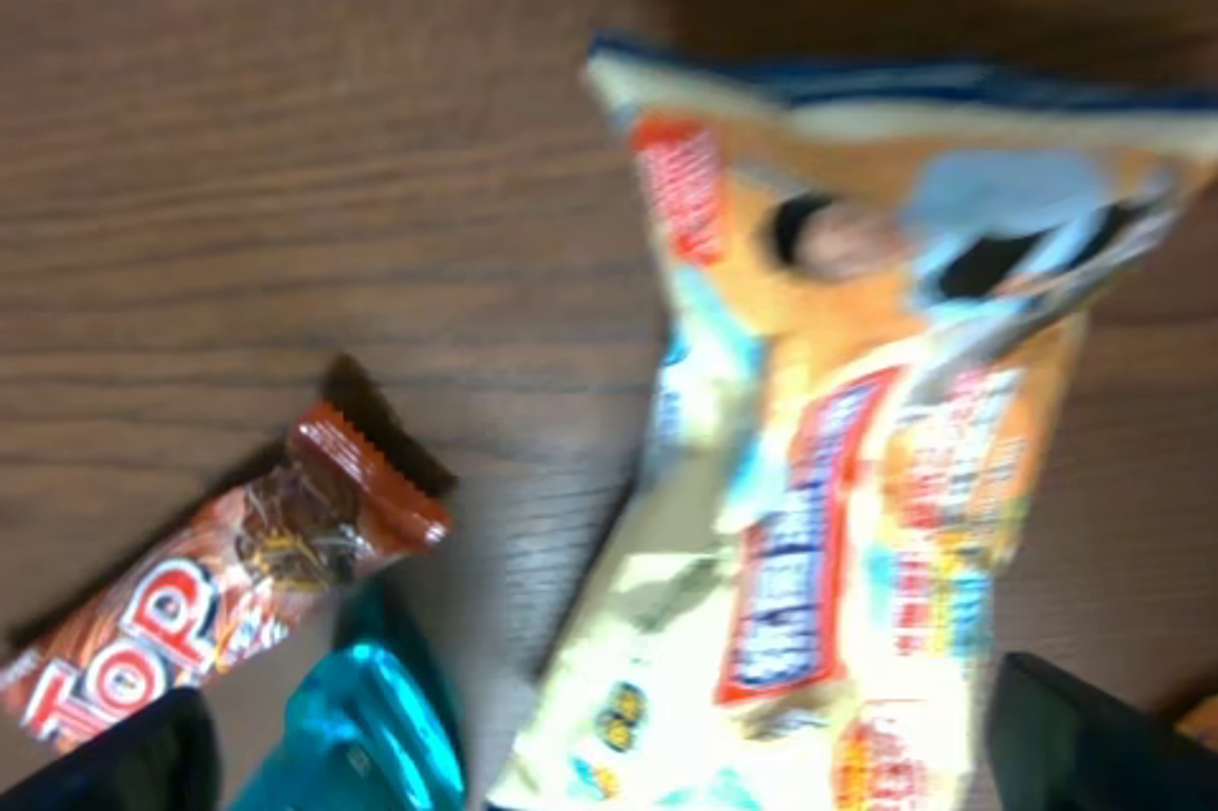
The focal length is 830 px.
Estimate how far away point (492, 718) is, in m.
0.27
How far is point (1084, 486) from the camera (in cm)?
22.3
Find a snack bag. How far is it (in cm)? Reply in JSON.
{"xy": [319, 522], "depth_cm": 22.5}
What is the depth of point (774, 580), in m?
0.19
